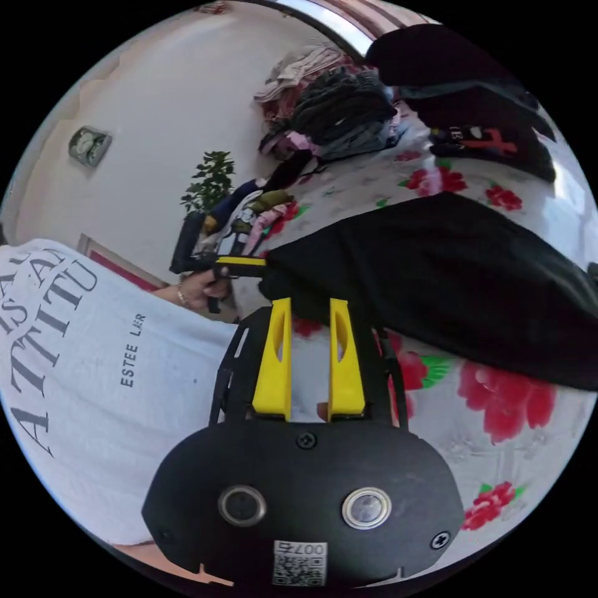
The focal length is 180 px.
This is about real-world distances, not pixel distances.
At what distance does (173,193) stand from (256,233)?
1073mm

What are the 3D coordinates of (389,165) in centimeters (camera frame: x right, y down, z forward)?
(29.5, -46.4, 42.9)

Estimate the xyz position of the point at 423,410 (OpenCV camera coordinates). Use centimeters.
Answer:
(15.9, 13.6, 17.0)

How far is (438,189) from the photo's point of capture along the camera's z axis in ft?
0.922

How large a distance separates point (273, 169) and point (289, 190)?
28.45 inches

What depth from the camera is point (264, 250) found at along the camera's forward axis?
67.5 centimetres

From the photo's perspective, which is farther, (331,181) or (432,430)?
(331,181)

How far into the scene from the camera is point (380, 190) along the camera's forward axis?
404mm

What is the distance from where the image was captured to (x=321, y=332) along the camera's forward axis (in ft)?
1.049

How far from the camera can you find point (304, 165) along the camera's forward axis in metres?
0.920

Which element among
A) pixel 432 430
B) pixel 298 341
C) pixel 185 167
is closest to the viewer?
pixel 432 430

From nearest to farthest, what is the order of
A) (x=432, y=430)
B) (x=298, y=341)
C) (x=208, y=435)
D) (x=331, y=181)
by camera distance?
(x=208, y=435) < (x=432, y=430) < (x=298, y=341) < (x=331, y=181)

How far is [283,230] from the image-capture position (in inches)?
25.47

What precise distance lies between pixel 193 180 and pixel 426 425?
1.484 m

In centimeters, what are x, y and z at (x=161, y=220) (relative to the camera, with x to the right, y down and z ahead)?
(-117.3, -70.8, 109.8)

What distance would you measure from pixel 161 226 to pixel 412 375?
1.795 m

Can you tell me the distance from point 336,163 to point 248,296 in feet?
2.390

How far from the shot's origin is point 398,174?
1.258 feet

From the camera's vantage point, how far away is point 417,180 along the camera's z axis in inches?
13.05

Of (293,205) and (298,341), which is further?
(293,205)

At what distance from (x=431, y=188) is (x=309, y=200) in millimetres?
458

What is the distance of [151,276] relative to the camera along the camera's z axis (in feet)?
4.750

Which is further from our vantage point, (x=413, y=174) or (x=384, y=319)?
(x=413, y=174)
